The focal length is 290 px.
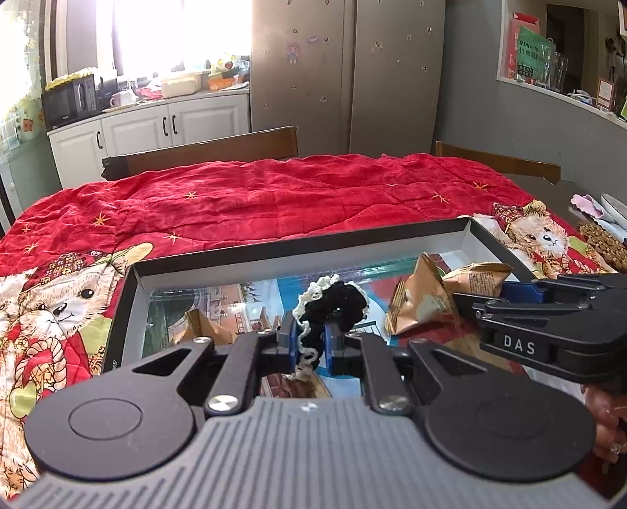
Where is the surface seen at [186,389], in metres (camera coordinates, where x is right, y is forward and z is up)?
(-0.033, 0.066, -0.038)

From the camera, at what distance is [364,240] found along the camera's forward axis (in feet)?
0.807

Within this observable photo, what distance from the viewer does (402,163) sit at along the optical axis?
18.94 inches

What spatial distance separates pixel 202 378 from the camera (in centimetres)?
7.7

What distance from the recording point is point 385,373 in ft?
0.239

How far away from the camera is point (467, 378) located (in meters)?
0.063

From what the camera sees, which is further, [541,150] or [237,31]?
[237,31]

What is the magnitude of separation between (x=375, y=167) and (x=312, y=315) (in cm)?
36.9

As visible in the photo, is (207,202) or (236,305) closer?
(236,305)

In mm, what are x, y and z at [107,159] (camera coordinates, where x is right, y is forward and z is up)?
(-452, 513, 200)

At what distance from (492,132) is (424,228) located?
112.6 centimetres

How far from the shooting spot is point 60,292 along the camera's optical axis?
0.699ft

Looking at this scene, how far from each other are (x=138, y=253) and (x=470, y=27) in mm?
1555

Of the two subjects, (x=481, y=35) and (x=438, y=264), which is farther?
(x=481, y=35)

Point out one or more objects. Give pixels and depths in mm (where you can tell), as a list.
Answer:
- woven mat (604, 243)
- held packet (480, 278): 191 mm
- black-rimmed box (274, 257): 230 mm

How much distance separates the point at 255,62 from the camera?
1024mm

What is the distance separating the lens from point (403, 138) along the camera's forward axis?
132.6cm

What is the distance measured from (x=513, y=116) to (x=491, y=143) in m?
0.180
